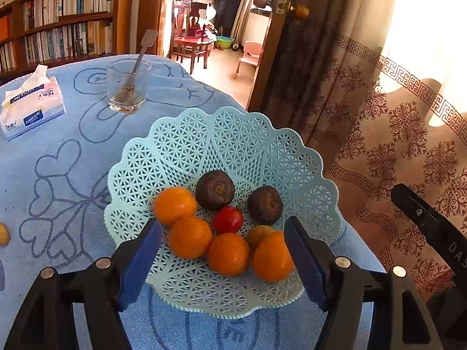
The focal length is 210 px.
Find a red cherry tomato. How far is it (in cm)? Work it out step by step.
Position in the image: (227, 219)
Opposite edges: (212, 220), (243, 218)
Span in the image = sqrt((243 - 212)^2 + (220 - 218)^2) = 31 px
Physical span ≈ 2.9 cm
Depth = focal length * physical span / span in the image = 210 * 2.9 / 31 = 19.6 cm
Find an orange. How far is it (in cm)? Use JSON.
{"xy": [229, 250], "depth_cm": 15.9}
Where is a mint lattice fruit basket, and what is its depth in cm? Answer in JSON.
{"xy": [231, 140], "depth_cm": 25.4}
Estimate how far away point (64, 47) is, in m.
0.881
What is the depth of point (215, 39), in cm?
286.2
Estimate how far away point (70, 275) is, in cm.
6.2
